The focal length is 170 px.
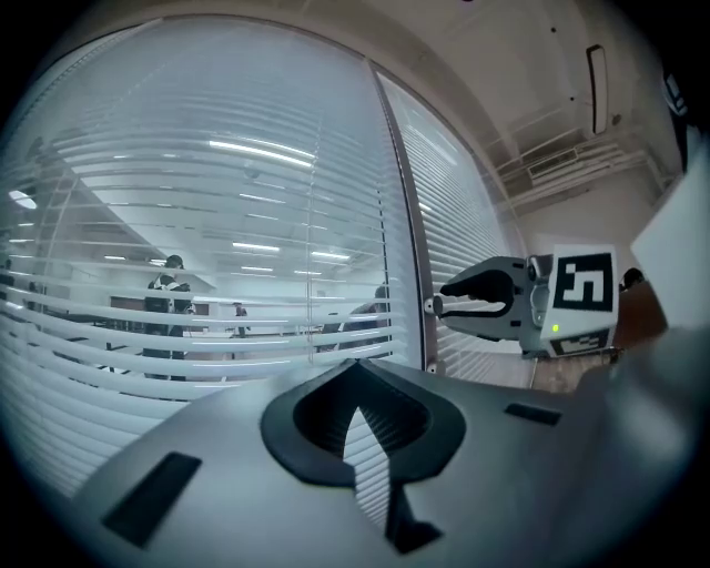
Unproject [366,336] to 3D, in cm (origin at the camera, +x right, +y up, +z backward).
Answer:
(1.2, -6.6, -19.8)

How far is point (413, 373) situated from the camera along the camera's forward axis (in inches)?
3.17

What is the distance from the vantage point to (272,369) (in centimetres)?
13.7

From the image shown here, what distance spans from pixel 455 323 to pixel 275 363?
0.653 feet

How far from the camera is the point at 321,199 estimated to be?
195 mm

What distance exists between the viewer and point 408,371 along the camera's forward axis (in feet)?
0.274

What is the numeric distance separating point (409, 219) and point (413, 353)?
21.6 centimetres

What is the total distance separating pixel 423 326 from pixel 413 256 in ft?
0.353

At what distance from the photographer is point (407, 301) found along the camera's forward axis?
0.779 ft

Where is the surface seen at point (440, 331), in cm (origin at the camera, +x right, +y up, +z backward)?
(14.8, -8.5, -27.0)

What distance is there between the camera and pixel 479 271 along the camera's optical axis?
0.181 meters

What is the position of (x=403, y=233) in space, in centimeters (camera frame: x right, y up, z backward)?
(7.5, 7.9, -25.7)

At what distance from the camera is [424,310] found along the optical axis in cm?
23.4

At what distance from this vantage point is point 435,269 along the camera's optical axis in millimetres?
289

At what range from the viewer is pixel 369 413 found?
91 mm
